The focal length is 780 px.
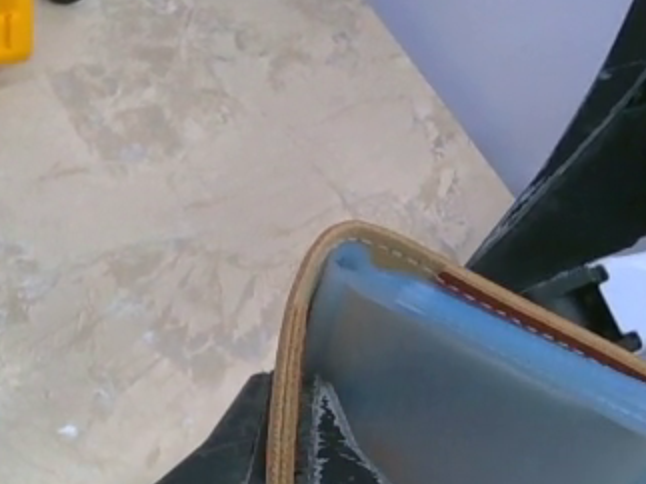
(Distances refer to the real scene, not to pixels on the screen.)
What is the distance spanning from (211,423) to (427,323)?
0.348m

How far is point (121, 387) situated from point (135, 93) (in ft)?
0.699

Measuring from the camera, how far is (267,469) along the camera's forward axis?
9.6 centimetres

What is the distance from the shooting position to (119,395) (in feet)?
1.411

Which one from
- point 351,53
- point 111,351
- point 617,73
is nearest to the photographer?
point 617,73

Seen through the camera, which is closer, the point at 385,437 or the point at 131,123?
the point at 385,437

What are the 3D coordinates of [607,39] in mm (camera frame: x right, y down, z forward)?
(258, -184, 706)

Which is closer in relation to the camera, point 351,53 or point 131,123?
point 131,123

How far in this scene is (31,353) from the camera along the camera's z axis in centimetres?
41.0

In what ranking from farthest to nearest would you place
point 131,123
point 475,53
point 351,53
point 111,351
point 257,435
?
1. point 475,53
2. point 351,53
3. point 131,123
4. point 111,351
5. point 257,435

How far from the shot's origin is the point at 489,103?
79.0 cm

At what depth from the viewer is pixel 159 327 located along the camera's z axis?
0.466 m

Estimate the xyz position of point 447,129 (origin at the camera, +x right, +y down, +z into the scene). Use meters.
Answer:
(0.123, -0.111, 0.774)

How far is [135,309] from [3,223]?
8.8 centimetres

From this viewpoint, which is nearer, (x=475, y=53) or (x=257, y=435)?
(x=257, y=435)

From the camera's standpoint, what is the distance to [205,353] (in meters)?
0.477

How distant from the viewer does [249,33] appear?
2.131 ft

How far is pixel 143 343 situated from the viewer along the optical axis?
0.454 m

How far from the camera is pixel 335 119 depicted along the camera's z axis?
26.32 inches

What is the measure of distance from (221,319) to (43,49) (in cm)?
21.0

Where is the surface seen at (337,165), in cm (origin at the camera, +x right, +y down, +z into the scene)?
(1.1, -6.3, 64.1)

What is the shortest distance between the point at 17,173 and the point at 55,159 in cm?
2.7

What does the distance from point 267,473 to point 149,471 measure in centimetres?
35.1
